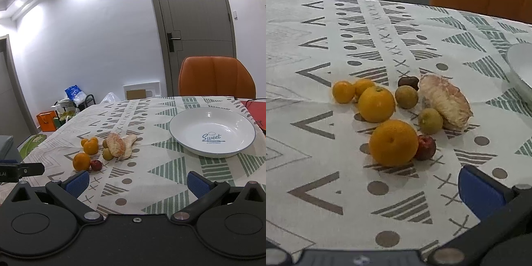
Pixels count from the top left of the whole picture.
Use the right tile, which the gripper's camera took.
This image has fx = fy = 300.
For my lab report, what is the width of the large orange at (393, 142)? 43 mm.
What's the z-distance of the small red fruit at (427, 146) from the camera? 274 mm.
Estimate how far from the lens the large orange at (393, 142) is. 254 mm.
